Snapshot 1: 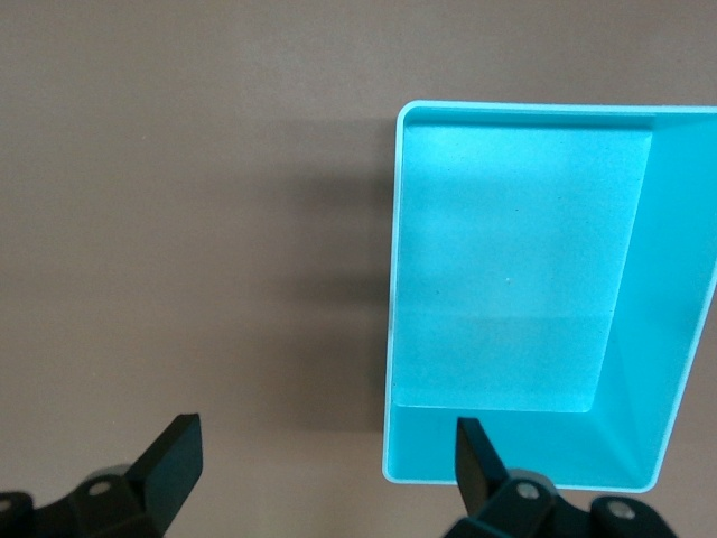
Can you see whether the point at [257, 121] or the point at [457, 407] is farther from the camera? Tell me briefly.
The more distant is the point at [457, 407].

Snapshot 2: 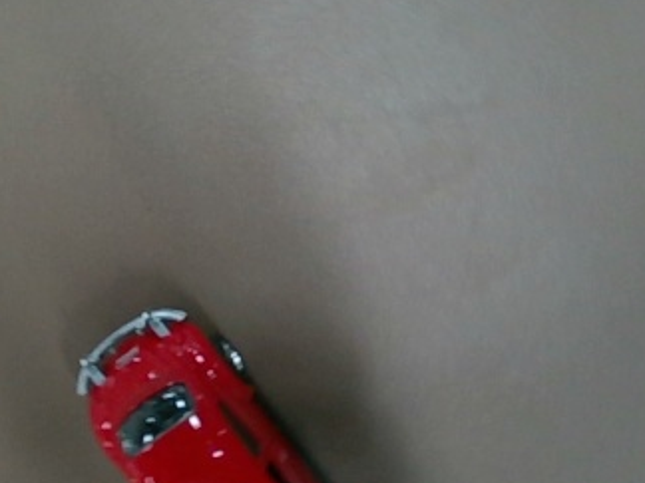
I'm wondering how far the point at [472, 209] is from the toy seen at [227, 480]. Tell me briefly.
My estimate is 10.5 cm.

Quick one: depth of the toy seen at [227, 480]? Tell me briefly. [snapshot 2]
Depth: 20.3 cm.

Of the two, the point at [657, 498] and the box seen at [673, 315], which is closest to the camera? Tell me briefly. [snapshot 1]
The box seen at [673, 315] is closest.

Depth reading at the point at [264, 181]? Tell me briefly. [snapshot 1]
Close to 40.2 cm.

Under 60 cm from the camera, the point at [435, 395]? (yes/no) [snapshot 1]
Yes

